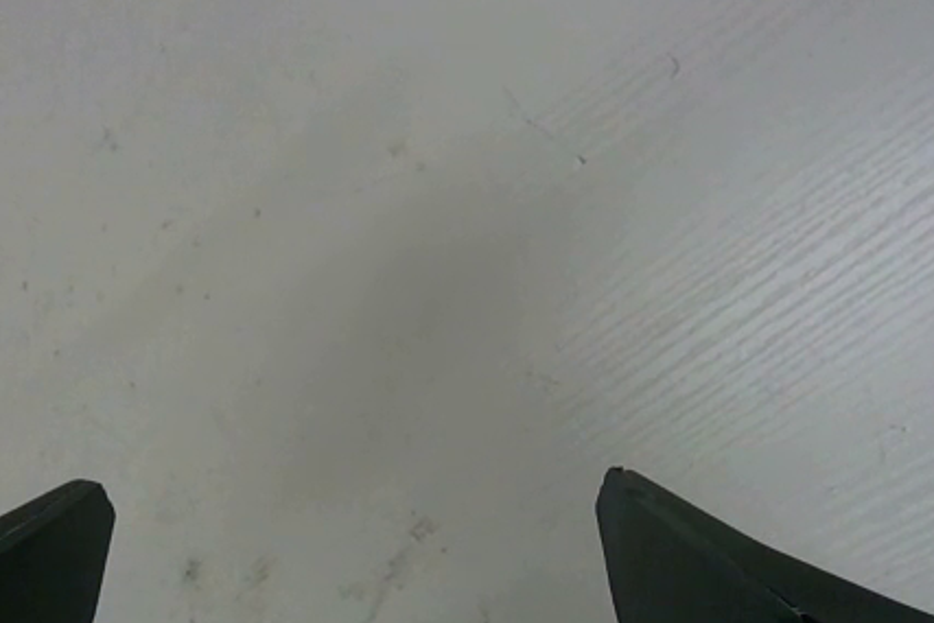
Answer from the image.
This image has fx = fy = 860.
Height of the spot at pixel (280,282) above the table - 0.0 cm
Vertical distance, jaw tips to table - 12.2 cm
